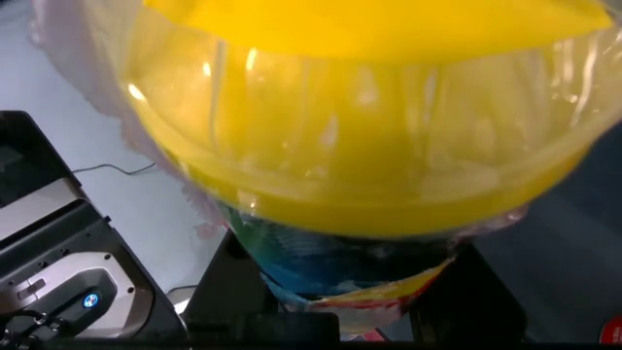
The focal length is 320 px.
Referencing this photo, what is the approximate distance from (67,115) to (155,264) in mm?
976

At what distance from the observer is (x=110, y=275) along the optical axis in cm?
39.3

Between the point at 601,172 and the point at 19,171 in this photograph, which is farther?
the point at 19,171

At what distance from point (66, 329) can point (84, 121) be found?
154.6cm

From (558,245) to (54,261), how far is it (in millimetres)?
546

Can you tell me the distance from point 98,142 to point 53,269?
1.350 metres

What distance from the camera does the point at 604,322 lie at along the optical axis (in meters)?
0.229

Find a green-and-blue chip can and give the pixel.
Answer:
(326, 263)

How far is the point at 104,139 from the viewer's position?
1527 mm

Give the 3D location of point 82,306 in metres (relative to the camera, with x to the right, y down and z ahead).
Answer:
(-0.269, 0.157, 0.382)

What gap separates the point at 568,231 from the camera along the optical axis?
26.7cm

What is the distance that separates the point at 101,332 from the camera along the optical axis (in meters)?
0.368

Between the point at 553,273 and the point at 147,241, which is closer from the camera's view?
the point at 553,273

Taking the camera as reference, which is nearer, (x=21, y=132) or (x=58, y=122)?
(x=21, y=132)

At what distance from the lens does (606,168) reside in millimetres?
300

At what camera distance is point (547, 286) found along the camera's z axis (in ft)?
0.797

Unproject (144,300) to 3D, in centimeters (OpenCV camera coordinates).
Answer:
(-19.6, 15.1, 38.4)

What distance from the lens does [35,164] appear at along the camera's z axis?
0.483m
